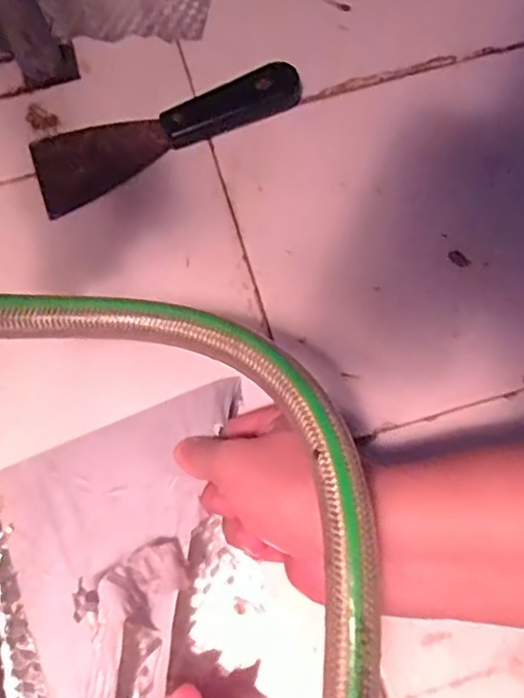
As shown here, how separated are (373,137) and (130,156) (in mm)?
172

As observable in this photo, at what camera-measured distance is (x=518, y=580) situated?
0.220 metres

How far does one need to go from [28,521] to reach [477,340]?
280 mm

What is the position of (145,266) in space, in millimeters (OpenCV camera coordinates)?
(-77, -54, 407)

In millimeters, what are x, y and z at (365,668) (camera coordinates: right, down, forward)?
(30, 91, 172)

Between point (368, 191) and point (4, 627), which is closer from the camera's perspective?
point (4, 627)

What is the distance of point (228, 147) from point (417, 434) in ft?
0.786

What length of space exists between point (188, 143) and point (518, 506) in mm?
338

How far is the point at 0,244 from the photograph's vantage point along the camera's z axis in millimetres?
417

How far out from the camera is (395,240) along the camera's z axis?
1.319 ft

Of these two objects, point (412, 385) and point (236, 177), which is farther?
point (236, 177)

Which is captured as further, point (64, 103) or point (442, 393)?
point (64, 103)

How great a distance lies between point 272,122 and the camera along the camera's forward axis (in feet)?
1.444

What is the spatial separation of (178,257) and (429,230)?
0.546ft

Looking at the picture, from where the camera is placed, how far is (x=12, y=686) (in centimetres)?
31.2

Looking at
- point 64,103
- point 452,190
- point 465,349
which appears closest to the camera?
point 465,349

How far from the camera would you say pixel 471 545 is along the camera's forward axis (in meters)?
0.223

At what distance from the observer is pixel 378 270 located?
39.4cm

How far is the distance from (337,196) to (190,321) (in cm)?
22.0

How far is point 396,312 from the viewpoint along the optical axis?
38.4 cm

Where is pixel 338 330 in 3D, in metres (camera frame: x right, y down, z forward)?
(0.047, -0.011, 0.380)

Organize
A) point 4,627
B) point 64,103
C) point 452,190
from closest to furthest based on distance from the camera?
point 4,627 → point 452,190 → point 64,103

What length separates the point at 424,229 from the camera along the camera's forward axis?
1.325 ft
